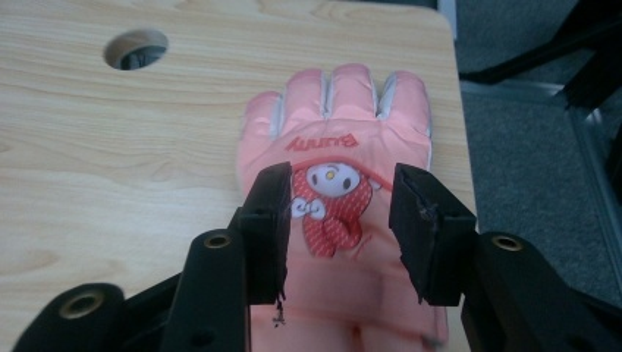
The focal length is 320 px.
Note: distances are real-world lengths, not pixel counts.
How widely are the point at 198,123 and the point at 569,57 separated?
1374 mm

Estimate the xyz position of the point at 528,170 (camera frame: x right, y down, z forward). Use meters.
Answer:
(0.619, -0.017, 0.893)

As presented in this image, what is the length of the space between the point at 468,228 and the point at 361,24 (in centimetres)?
24.0

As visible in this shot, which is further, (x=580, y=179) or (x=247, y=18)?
(x=580, y=179)

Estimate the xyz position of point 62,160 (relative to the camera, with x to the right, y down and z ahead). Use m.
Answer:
(-0.156, -0.010, 0.200)

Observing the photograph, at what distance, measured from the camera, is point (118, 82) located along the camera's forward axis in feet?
0.765

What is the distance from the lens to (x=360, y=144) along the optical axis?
5.79 inches

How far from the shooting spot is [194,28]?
264mm

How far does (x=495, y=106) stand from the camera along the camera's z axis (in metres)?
1.007

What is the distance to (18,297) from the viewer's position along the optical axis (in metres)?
0.159

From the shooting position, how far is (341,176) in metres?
0.143

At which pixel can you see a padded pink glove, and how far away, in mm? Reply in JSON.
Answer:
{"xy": [345, 147], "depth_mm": 147}

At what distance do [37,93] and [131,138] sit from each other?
0.295 ft

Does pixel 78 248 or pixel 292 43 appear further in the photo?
pixel 292 43

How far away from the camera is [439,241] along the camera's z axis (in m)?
0.073

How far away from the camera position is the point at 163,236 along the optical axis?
175 millimetres

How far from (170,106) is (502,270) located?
220 mm

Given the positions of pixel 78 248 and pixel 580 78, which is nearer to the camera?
pixel 78 248
